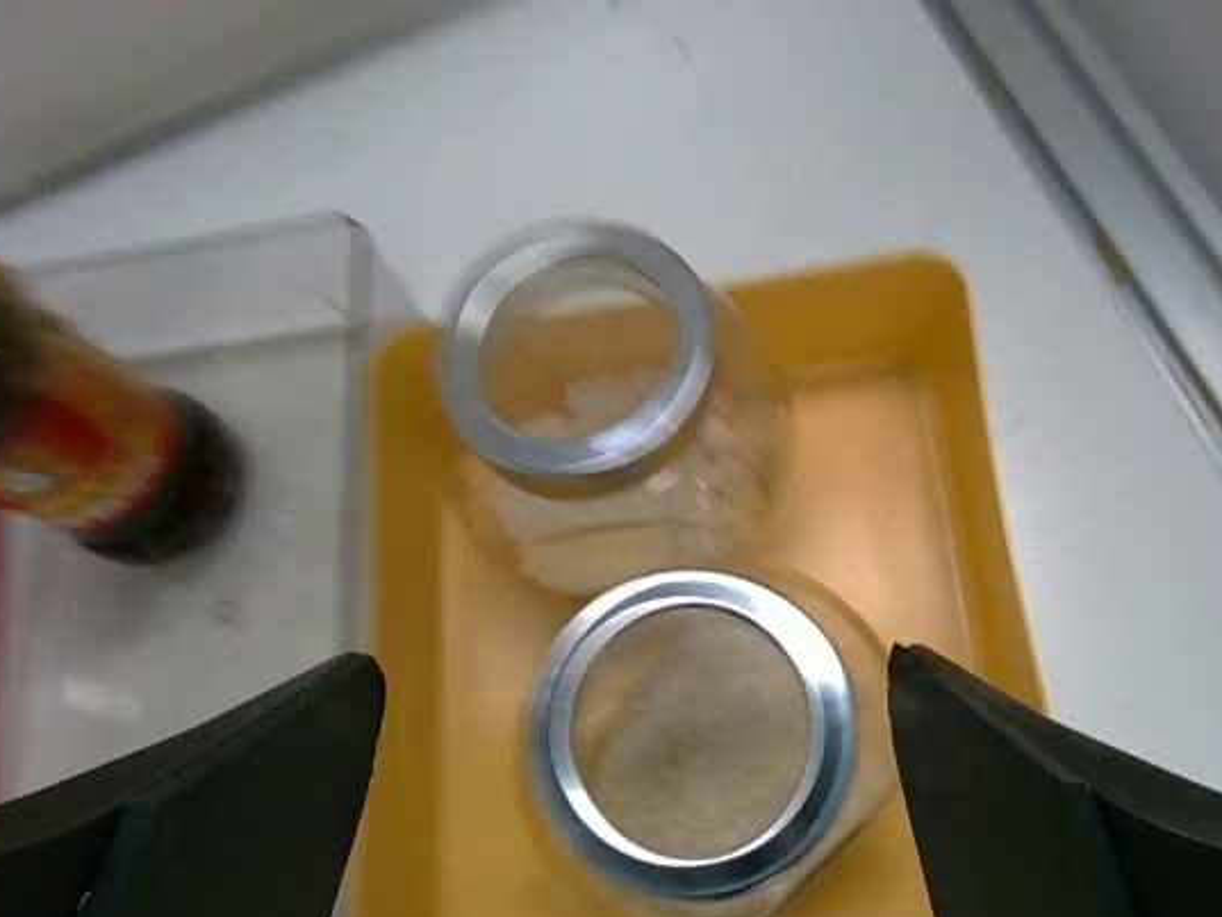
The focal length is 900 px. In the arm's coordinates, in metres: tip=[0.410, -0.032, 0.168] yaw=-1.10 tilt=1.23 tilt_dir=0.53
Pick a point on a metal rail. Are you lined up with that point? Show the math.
Metal rail: pixel (1173, 251)
Spot straight below the gripper: (676, 714)
Offset right in the image ≈ 0.161 m
Offset up in the image ≈ 0.169 m
Image right, in the arm's axes = (cos(yaw), sin(yaw)) = (cos(-1.10), sin(-1.10)) = (0.454, -0.891)
Image up, in the arm's axes = (-sin(yaw), cos(yaw)) = (0.891, 0.454)
Move = offset right × image right + offset up × image up = 0.161 × (0.454, -0.891) + 0.169 × (0.891, 0.454) = (0.224, -0.067) m
Goal = tip + move = (0.410, -0.032) + (0.224, -0.067) = (0.634, -0.099) m
Length of the move = √(0.224² + (-0.067)²) = 0.234 m
Lined up (within 0.02 m)? 0.234 ≥ 0.02, so no
